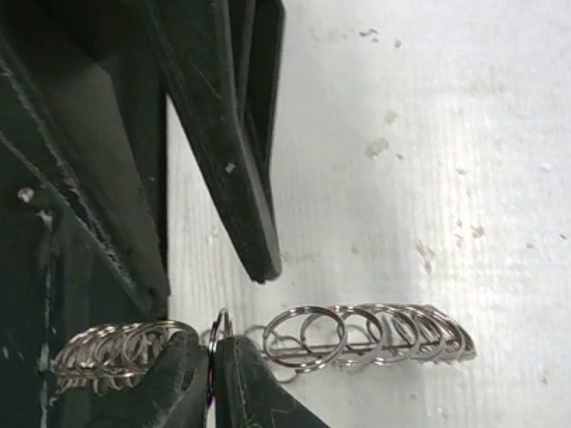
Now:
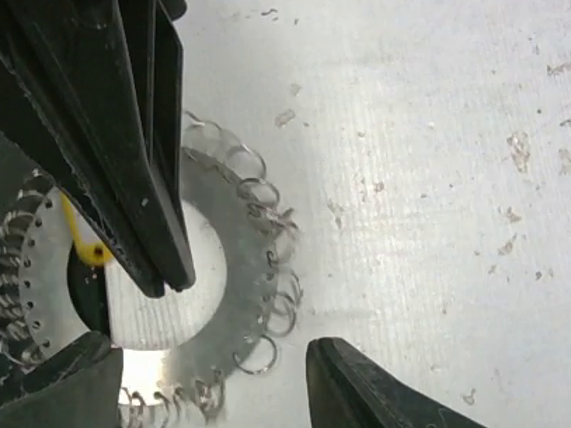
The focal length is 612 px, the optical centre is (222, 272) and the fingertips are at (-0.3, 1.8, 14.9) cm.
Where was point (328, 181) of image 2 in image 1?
[420, 221]
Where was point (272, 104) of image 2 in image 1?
[364, 132]
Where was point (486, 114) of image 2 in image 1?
out of view
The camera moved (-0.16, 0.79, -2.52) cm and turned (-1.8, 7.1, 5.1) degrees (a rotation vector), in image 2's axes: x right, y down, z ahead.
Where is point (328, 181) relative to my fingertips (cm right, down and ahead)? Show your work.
In image 1: (420, 221)
Lens distortion: small
With the camera's turn undone = (420, 221) rotated by (1.8, -7.1, -5.1) degrees = (334, 190)
Shift in y = 190 - 181 = 9 px, too small to triangulate
Estimated depth ≈ 32.4 cm
Right of the camera = (x - centre x) * depth / focal length = (328 - 222) * 32.4 / 612 = 5.6 cm
Down from the camera = (y - centre y) * depth / focal length = (181 - 272) * 32.4 / 612 = -4.8 cm
Offset = (right, down, depth) - fingertips = (5.6, -4.8, 32.4) - (-0.3, 1.8, 14.9) = (5.9, -6.6, 17.5) cm
Is that point where the fingertips would close? no
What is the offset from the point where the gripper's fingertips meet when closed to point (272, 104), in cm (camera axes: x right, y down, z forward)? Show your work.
In image 1: (364, 132)
Lens distortion: small
With the camera's turn undone = (364, 132) rotated by (1.8, -7.1, -5.1) degrees = (273, 106)
Shift in y = 106 - 104 = 2 px, too small to triangulate
Estimated depth ≈ 33.3 cm
Right of the camera = (x - centre x) * depth / focal length = (272 - 222) * 33.3 / 612 = 2.7 cm
Down from the camera = (y - centre y) * depth / focal length = (104 - 272) * 33.3 / 612 = -9.1 cm
Offset = (right, down, depth) - fingertips = (2.7, -9.1, 33.3) - (-0.3, 1.8, 14.9) = (3.0, -10.9, 18.4) cm
Is that point where the fingertips would close? no
